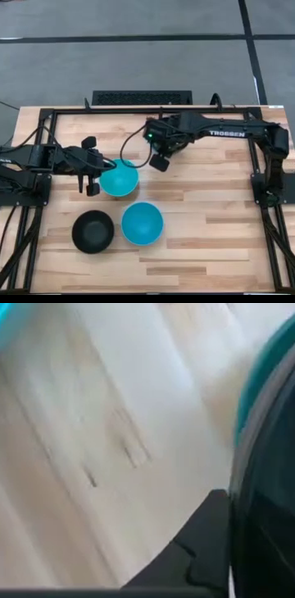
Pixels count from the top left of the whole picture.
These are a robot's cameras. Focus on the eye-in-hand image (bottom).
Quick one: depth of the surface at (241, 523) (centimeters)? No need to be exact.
8 cm
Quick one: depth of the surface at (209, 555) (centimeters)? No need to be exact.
7 cm
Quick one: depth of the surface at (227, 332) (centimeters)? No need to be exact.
24 cm
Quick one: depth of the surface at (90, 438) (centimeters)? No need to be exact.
24 cm
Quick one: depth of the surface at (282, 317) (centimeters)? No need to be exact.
23 cm
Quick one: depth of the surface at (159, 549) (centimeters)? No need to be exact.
25 cm
